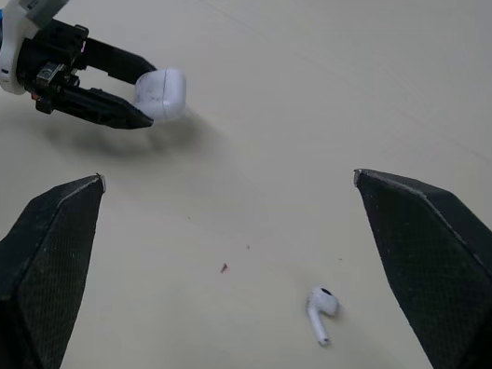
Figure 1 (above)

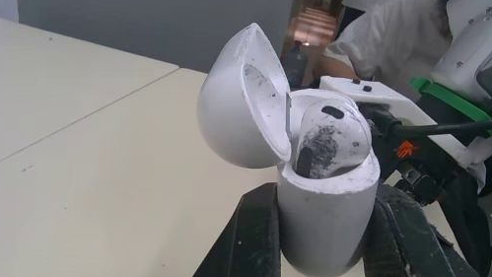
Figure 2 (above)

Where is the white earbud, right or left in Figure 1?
left
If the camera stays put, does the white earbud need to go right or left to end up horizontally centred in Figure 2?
left
